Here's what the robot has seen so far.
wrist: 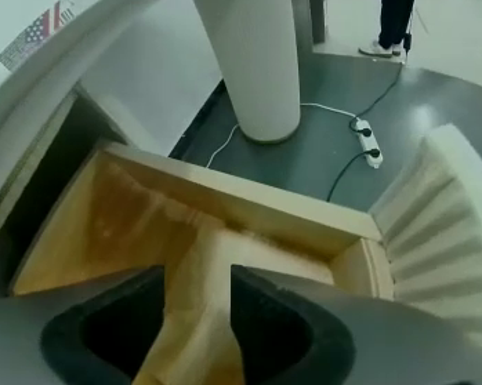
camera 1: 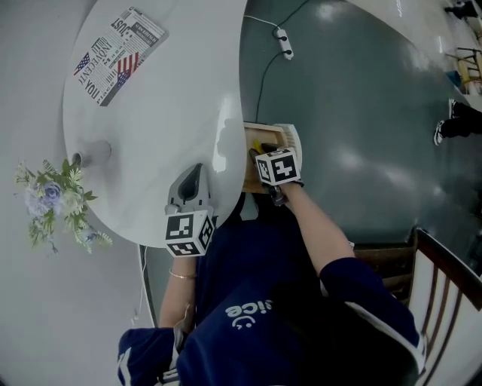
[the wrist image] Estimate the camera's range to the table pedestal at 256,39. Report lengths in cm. 50.6
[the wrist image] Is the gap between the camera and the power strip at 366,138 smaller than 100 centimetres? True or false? true
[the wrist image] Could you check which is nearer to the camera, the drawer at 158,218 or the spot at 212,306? spot at 212,306
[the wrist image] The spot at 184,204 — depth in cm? 26.2
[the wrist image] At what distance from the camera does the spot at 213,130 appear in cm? 103.6
